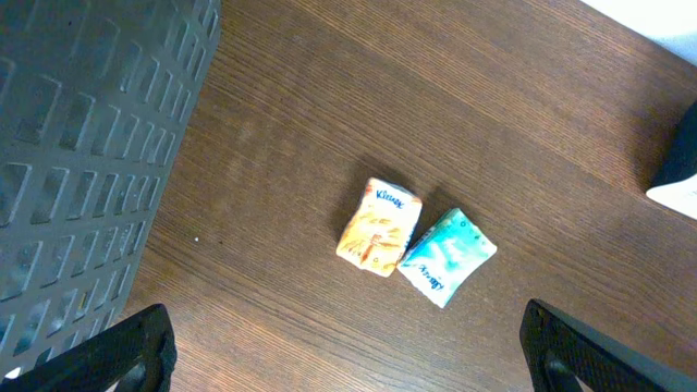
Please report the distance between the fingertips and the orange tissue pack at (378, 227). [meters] The fingertips are 0.215 m from the orange tissue pack at (378, 227).
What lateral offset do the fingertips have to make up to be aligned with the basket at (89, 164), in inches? Something like 5.2 in left.
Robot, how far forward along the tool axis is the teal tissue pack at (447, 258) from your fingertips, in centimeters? The teal tissue pack at (447, 258): 18.2 cm.
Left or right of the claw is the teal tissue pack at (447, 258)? The teal tissue pack at (447, 258)? right.
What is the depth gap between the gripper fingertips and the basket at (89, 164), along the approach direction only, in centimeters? That'd be 9.6 cm.
